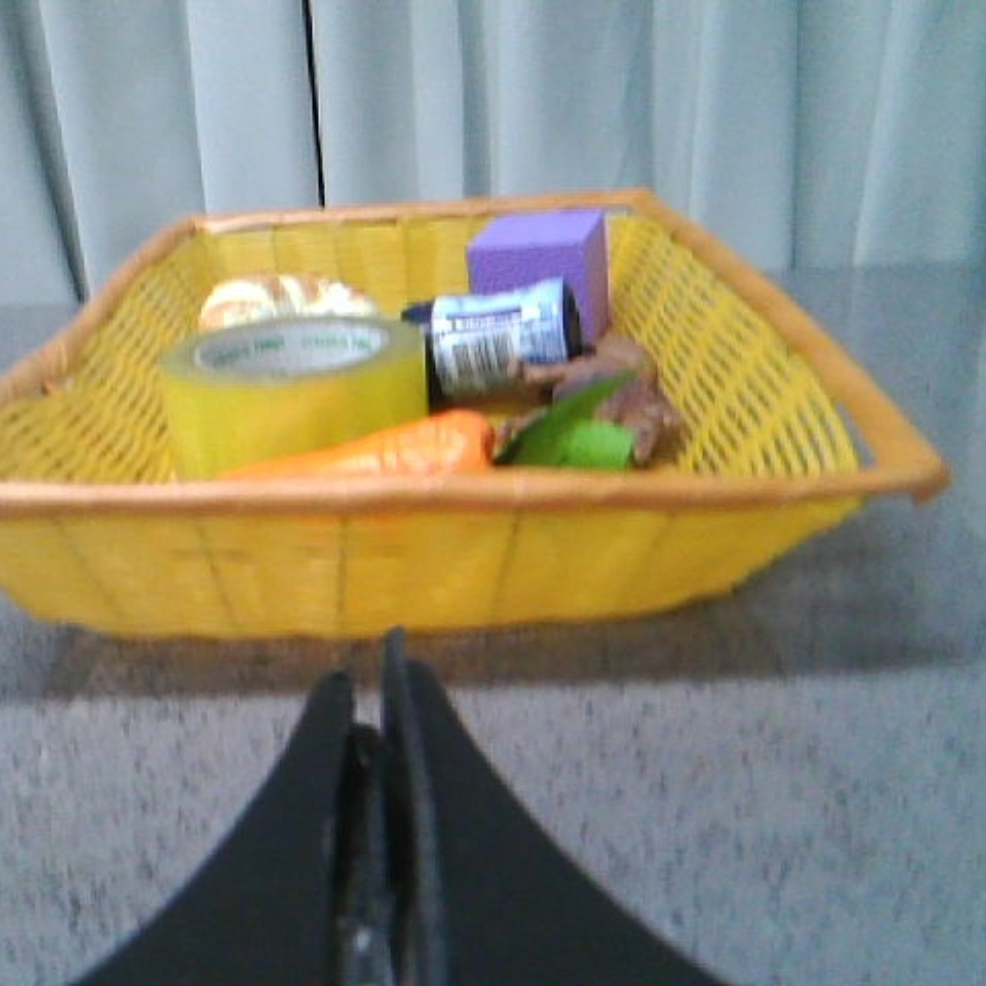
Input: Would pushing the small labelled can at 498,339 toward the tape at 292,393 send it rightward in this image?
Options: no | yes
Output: no
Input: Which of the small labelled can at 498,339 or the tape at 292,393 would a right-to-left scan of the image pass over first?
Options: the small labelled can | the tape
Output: the small labelled can
